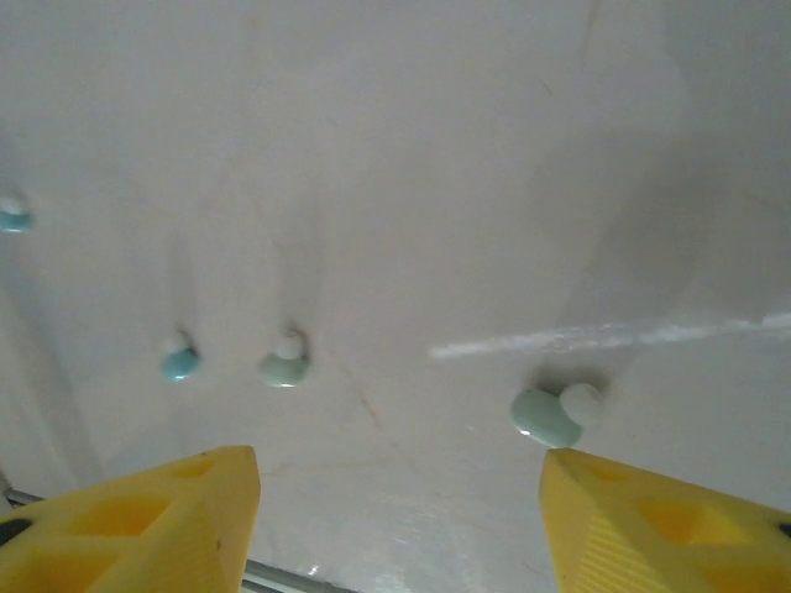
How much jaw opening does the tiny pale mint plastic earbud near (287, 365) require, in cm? 1.6 centimeters
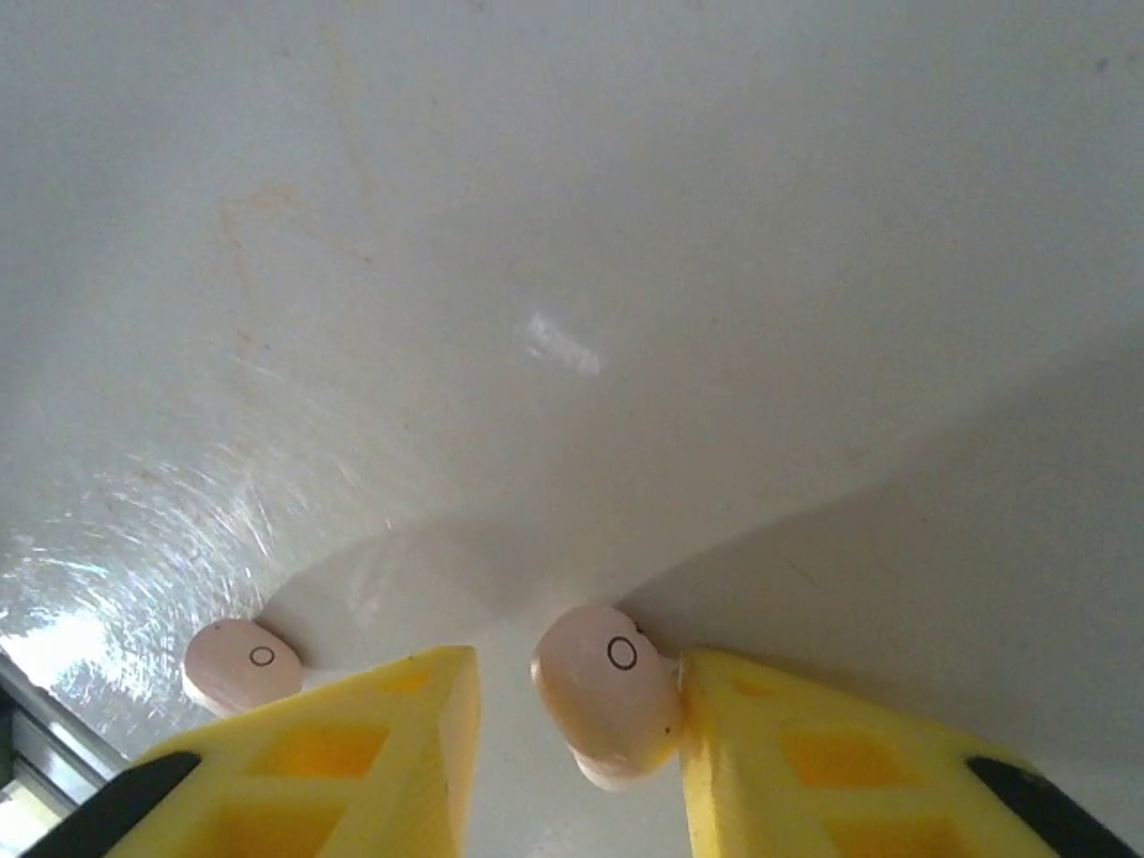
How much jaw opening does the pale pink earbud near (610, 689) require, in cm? 1.5 centimeters
